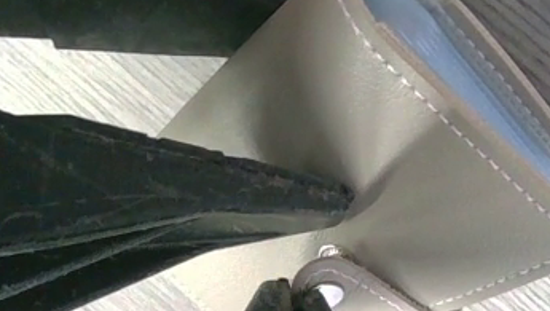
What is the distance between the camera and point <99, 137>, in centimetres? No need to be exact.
9 cm.
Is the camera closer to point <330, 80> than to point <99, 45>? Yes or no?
Yes.
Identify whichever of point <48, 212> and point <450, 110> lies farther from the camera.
Point <450, 110>.
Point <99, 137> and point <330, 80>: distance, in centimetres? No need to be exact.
5 cm.
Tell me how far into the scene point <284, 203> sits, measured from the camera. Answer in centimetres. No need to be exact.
12 cm.
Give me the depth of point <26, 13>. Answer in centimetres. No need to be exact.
14 cm.
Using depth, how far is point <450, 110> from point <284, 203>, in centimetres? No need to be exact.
3 cm.
